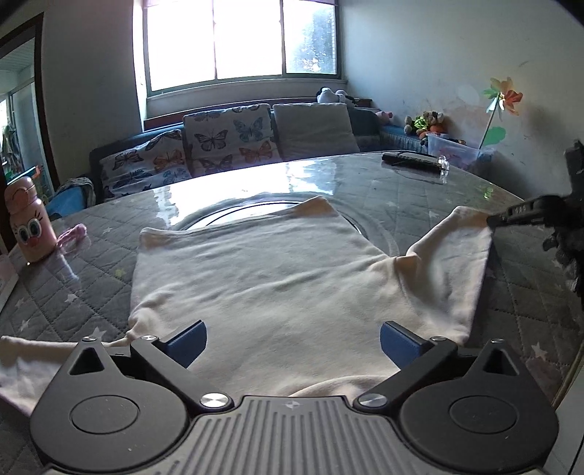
pixel (415, 260) z distance from camera - 26 centimeters
camera-to-quilted grey table near (73, 292) distance - 26 centimeters
estimated 3D distance, the quilted grey table near (73, 292) to pixel (435, 349) - 38 centimeters
viewer distance to pixel (170, 88) - 204 centimeters
